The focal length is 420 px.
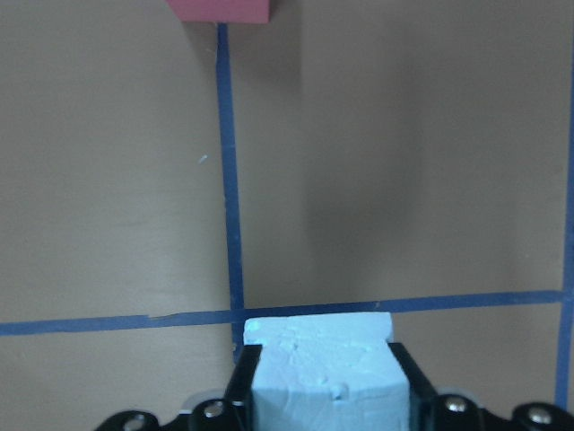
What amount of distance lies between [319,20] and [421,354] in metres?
0.246

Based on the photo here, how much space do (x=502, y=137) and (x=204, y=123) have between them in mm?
206

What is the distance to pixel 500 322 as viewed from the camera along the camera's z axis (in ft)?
0.997

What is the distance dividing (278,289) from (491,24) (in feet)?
0.761

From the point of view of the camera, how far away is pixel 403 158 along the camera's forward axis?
11.36 inches

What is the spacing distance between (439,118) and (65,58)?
0.255 meters

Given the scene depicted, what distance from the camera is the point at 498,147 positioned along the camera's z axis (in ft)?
0.947

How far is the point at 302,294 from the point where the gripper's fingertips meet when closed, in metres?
0.139

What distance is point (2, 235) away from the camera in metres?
0.290

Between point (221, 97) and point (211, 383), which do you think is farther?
point (211, 383)

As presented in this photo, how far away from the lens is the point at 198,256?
29.4 cm

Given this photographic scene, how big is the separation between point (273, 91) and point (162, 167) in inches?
3.62

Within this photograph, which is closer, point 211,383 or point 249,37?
point 249,37

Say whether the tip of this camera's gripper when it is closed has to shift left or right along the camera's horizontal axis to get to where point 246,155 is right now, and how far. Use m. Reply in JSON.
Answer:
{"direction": "left", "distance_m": 0.042}

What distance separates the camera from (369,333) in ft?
0.499

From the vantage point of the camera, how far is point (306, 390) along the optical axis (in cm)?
12.4

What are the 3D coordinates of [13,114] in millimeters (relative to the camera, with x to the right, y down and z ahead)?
(-187, -70, 281)

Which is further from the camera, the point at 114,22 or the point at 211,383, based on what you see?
the point at 211,383

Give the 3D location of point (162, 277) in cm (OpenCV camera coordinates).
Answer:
(-9.0, 4.2, 29.6)

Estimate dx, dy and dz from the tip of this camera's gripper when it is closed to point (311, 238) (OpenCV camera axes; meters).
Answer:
(0.003, -0.042, 0.134)

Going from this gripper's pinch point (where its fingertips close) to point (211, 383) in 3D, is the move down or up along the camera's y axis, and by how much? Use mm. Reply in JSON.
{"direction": "down", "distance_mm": 65}

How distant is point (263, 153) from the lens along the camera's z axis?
287 mm

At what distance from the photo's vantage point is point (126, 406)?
1.007ft

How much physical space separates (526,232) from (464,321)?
0.255ft

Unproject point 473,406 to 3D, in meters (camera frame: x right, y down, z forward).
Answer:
(0.049, 0.050, 0.110)
